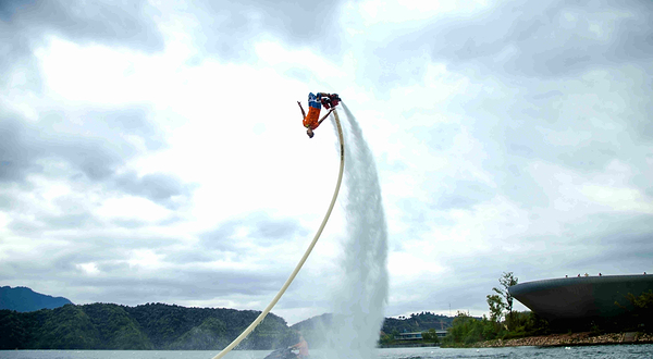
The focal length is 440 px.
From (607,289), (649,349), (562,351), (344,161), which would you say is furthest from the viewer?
(607,289)

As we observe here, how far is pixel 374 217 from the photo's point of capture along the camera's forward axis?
26.8m

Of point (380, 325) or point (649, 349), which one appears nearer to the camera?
point (380, 325)

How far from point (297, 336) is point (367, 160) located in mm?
18874

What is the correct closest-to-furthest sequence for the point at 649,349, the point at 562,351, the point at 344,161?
the point at 344,161
the point at 649,349
the point at 562,351

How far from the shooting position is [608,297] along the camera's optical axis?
259 ft

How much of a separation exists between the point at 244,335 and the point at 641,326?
257 feet

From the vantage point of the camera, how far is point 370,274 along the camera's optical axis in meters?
25.9

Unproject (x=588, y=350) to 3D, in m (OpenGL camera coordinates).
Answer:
(32.50, -21.28, -54.31)

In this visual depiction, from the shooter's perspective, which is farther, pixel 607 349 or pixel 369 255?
pixel 607 349

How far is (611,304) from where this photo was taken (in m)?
79.4

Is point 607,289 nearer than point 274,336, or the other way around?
point 274,336

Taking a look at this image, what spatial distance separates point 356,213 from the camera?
87.1 ft

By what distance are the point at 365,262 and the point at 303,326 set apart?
20.8ft

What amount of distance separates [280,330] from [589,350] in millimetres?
38504

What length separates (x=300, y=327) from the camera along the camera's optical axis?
28.6m

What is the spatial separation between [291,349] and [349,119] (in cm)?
2446

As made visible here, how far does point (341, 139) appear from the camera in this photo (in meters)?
24.0

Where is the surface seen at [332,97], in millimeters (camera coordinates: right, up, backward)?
(307, 4218, -22453)

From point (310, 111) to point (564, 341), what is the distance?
78.9m

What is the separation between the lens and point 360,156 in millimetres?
26797

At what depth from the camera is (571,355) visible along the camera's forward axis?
157 ft

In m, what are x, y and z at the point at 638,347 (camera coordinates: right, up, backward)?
(39.14, -21.11, -54.91)
